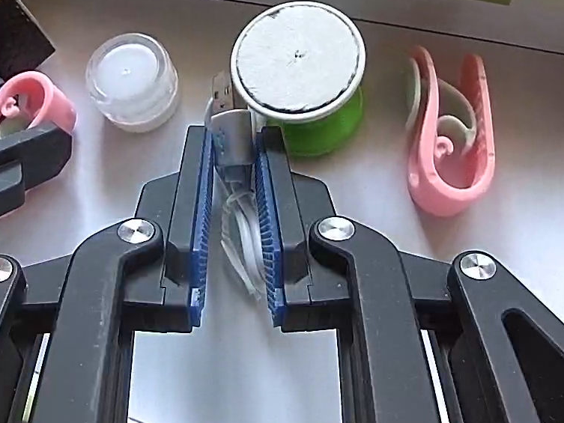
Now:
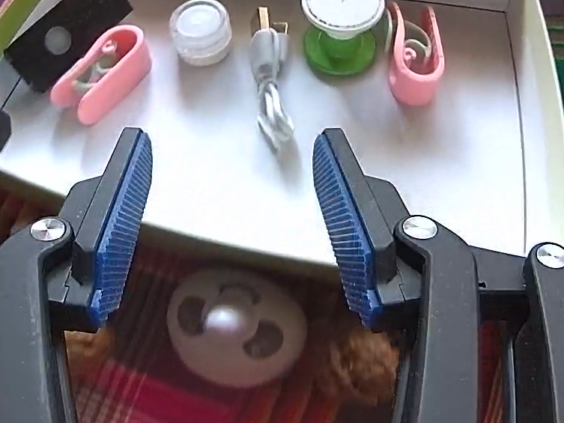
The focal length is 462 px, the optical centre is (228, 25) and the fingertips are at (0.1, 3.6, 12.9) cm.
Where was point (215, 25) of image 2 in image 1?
[150, 79]
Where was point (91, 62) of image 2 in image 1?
out of view
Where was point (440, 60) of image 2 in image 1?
[488, 159]
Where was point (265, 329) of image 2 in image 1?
out of view
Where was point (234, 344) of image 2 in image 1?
out of view
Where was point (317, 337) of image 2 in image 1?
out of view
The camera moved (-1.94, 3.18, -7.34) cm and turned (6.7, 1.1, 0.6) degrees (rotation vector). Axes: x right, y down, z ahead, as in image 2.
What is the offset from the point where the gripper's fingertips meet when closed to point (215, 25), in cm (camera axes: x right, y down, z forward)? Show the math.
Match in image 1: (150, 79)
Lens distortion: small
Without the rotation = (150, 79) rotated by (-6.7, -1.1, -0.6) degrees = (140, 136)
Parallax in y = 136 - 25 = 111 px
Pixels from centre = 136 - 25 = 111 px
Depth = (focal length · move down - pixels from centre · move ahead) / parallax = (462 · 3.18 - 111 · (-7.34)) / 111 = (1469.16 - (-814.74)) / 111 = 2283.9 / 111 = 20.6 cm
Right of the camera = (x - centre x) · depth / focal length = (215 - 228) · 20.6 / 462 = -0.6 cm
Down from the camera = (y - centre y) · depth / focal length = (25 - 25) · 20.6 / 462 = 0.0 cm
From the fingertips = (right, down, depth) - fingertips = (-0.6, 0.0, 20.6) - (0.1, 3.6, 12.9) = (-0.7, -3.6, 7.7) cm
Would closing now pinch that exact spot? no
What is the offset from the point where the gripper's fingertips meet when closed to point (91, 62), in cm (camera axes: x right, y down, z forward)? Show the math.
Match in image 1: out of view, so can't triangulate
Depth by eye ≈ 20.0 cm
Right of the camera ≈ -6.1 cm
Down from the camera ≈ 1.7 cm
From the fingertips = (right, down, depth) - fingertips = (-6.1, 1.7, 20.0) - (0.1, 3.6, 12.9) = (-6.2, -1.9, 7.1) cm
Would closing now pinch that exact spot? no
